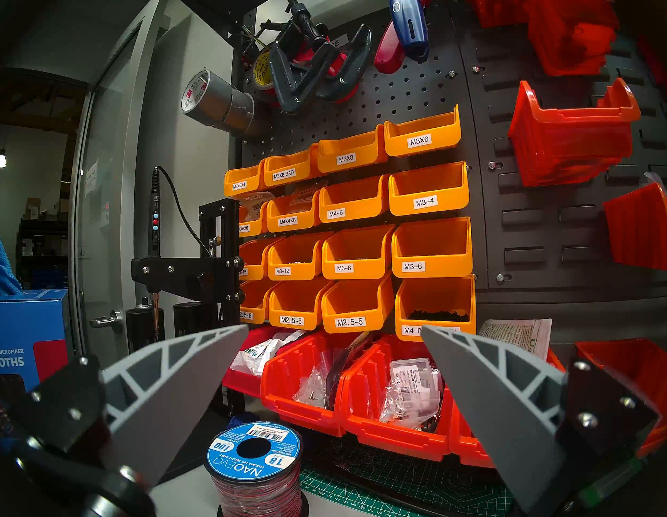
Q: Which one is more distant from the lens: the point at (77, 262) or the point at (412, 180)?
A: the point at (77, 262)
B: the point at (412, 180)
A: A: the point at (77, 262)
Q: Is the point at (205, 297) further away from the camera than the point at (243, 508)?
A: Yes
B: No
A: A: Yes
Q: How much distance separates the camera from the point at (395, 86)?
A: 40 centimetres
B: 77 centimetres
A: A: 40 centimetres
Q: how far away is the point at (566, 279) from the camera in this shot
A: 29 centimetres
B: 18 centimetres
C: 47 centimetres
A: A: 29 centimetres
